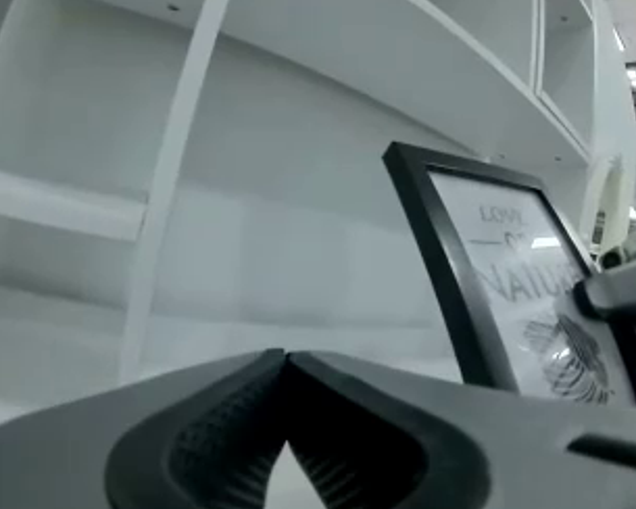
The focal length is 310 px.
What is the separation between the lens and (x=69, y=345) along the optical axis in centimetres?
33.6

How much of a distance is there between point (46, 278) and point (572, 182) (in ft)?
3.279

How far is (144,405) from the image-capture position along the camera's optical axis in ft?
0.215

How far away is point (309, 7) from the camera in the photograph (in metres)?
0.307

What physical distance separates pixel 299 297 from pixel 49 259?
0.425m

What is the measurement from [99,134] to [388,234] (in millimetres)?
561

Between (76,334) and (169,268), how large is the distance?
173 mm

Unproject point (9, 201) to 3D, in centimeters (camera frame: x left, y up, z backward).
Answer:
(21.8, 3.0, -16.2)

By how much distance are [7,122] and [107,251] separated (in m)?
0.236

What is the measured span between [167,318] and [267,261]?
19.4cm

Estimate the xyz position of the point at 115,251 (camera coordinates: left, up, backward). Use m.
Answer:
(0.298, -0.003, -0.414)

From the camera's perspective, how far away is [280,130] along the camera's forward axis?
0.498m

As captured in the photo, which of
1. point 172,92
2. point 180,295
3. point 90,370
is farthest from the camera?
point 180,295

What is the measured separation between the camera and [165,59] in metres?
0.366

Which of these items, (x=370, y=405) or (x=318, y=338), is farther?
(x=318, y=338)

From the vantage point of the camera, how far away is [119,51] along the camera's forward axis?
332mm

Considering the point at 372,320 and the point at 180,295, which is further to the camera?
the point at 372,320

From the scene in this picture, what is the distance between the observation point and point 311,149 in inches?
21.00

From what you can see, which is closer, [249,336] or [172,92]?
[172,92]

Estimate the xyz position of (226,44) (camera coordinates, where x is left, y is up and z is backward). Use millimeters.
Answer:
(141, 326, -411)

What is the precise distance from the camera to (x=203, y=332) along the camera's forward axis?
1.635 ft

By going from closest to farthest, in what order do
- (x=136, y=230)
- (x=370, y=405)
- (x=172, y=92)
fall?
(x=370, y=405) < (x=136, y=230) < (x=172, y=92)

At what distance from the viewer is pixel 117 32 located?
1.055ft
